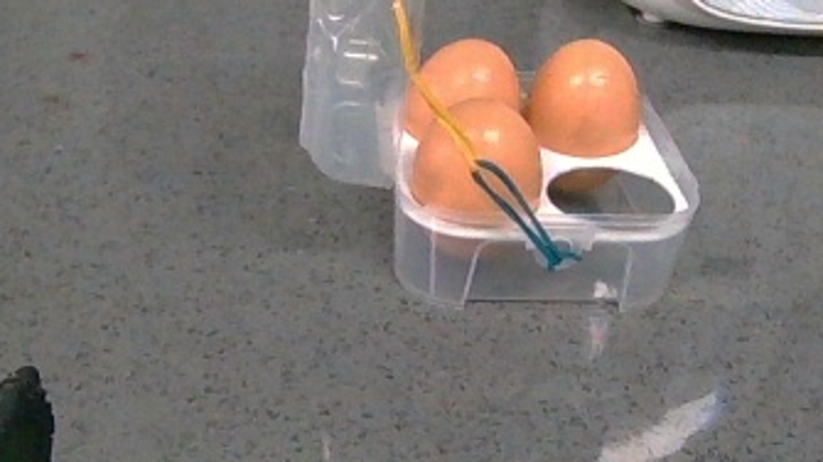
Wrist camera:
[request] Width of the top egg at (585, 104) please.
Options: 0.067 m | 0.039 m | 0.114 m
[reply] 0.039 m
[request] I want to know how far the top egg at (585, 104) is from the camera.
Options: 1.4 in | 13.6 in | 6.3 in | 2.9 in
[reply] 13.6 in
